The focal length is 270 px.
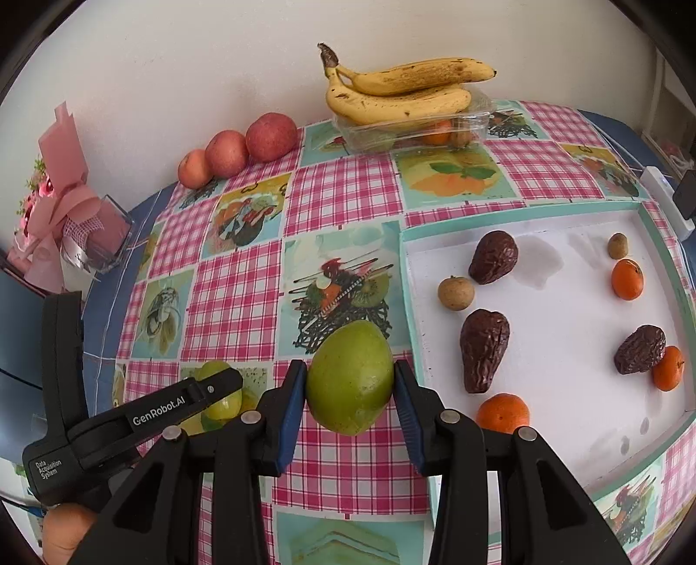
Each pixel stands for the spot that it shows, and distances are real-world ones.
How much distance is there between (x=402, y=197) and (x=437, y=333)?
0.14 m

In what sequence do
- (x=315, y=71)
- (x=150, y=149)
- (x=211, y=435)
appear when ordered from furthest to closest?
(x=150, y=149), (x=315, y=71), (x=211, y=435)

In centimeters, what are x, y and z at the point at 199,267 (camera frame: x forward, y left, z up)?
(28.9, 17.9, 3.9)

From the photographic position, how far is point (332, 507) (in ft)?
0.50

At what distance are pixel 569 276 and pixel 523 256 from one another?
4.8 cm

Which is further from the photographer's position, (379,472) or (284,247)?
(284,247)

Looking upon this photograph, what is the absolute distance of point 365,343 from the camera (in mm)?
107

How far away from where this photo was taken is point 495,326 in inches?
5.74

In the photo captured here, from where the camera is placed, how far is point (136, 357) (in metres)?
0.27

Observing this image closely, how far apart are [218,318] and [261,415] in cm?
20.4

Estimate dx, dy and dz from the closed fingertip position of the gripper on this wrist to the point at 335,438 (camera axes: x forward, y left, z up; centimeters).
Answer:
(4.6, 1.0, -6.5)

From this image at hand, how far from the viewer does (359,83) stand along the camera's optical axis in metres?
0.23

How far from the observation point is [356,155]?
0.989ft

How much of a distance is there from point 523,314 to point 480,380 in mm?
66

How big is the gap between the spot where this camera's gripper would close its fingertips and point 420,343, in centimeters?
7.1

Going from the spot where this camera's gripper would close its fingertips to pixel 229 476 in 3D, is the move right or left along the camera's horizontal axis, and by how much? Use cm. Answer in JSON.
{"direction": "left", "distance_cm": 3.0}

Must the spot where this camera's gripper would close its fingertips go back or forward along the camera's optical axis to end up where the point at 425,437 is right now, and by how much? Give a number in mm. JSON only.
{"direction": "back", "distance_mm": 61}

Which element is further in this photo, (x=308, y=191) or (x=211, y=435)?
(x=308, y=191)

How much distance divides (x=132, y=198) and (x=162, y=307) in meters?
0.42

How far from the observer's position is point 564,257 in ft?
0.57

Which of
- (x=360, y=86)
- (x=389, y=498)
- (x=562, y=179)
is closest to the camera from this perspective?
(x=389, y=498)

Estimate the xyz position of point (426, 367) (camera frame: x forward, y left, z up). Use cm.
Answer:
(17.6, -5.6, -4.8)

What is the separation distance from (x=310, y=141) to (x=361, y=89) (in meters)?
0.13

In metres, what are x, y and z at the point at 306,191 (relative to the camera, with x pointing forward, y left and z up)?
(0.285, 0.047, 0.122)

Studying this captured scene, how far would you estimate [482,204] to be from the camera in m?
0.21

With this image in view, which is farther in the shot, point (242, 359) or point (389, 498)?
point (242, 359)

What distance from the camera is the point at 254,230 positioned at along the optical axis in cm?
28.2
